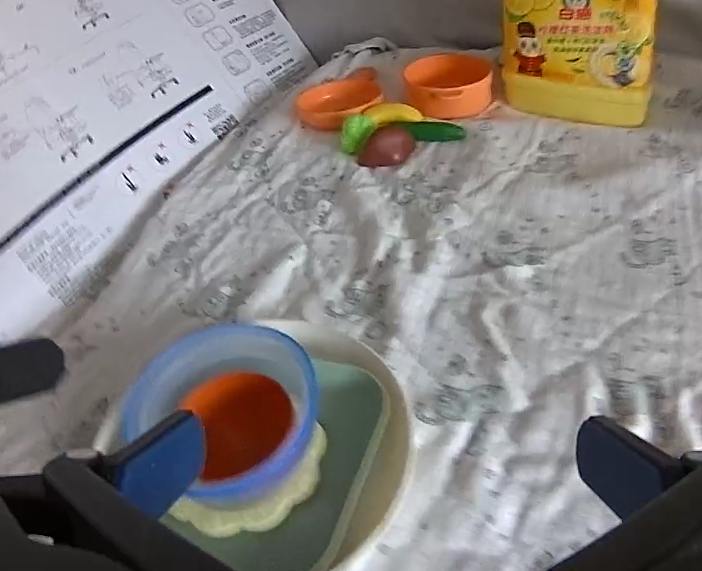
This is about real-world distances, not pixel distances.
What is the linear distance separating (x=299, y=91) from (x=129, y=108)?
19.9 cm

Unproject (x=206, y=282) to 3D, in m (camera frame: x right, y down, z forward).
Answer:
(-0.113, -0.002, 0.444)

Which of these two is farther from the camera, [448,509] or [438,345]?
[438,345]

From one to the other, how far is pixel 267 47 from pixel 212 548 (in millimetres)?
673

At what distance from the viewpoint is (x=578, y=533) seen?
251 mm

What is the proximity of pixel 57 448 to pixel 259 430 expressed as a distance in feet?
0.57

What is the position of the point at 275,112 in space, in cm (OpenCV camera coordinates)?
(-8.6, -19.5, 63.3)

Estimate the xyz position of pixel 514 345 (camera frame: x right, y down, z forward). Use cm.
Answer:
(9.9, 3.7, 34.3)

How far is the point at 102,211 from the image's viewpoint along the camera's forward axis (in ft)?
1.77

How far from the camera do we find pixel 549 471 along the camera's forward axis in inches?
10.98

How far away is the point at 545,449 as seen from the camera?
0.29 meters

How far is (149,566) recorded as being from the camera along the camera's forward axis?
2.37 inches

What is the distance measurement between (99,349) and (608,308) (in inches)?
14.55

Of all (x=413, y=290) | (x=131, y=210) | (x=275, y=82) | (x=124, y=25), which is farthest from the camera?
(x=275, y=82)

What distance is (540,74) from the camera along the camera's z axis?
20.05 inches

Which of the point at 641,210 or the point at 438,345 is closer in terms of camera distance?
the point at 438,345

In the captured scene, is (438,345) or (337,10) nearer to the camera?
(438,345)

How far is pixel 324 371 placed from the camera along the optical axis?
13.23 inches

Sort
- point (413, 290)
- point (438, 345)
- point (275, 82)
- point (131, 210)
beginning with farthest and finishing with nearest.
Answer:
point (275, 82)
point (131, 210)
point (413, 290)
point (438, 345)

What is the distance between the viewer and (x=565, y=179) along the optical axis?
1.487 ft

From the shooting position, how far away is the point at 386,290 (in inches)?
15.61

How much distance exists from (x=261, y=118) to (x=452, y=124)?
23.3 centimetres

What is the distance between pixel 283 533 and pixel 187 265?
0.858 ft
